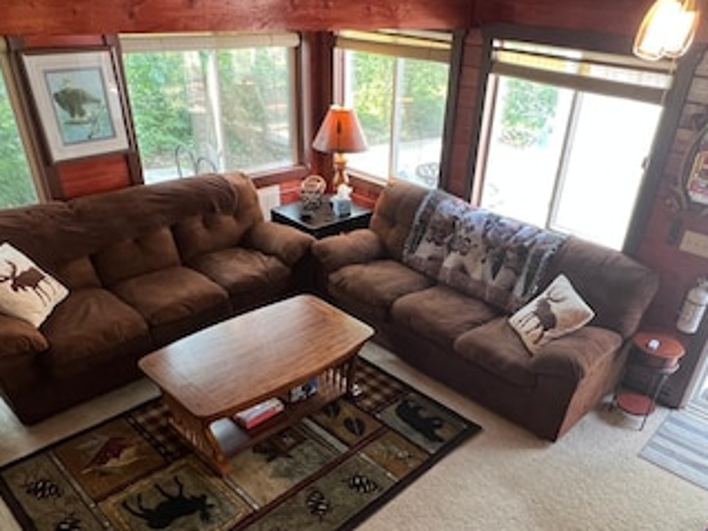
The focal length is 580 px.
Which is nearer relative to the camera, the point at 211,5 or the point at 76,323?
the point at 211,5

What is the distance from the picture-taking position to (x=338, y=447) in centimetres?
296

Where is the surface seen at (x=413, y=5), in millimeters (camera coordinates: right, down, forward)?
(374, -1477, 3579)

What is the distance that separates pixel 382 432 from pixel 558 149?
2186 mm

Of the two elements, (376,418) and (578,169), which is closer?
(376,418)

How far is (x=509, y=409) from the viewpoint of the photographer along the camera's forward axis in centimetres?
316

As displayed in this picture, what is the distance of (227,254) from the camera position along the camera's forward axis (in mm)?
4148

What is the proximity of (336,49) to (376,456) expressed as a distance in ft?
11.3

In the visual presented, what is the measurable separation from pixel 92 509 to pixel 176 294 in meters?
1.38

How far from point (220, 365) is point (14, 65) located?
2169 millimetres

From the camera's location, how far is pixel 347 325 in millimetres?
3200

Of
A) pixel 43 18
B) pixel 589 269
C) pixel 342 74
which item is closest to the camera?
pixel 43 18

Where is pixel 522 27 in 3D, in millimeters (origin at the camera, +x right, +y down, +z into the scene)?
(1063, -1426, 3710)

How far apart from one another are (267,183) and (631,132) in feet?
9.22

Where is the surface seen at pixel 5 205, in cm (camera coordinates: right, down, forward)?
(-213, -33, 380)

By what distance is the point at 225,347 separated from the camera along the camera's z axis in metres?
3.00

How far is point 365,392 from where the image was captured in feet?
11.2

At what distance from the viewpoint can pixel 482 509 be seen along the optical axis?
2.59 metres

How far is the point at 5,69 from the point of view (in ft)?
11.8

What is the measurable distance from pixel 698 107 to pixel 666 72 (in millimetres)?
270

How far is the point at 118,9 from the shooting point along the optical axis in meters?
2.45

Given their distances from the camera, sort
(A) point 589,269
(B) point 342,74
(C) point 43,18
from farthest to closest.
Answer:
(B) point 342,74, (A) point 589,269, (C) point 43,18
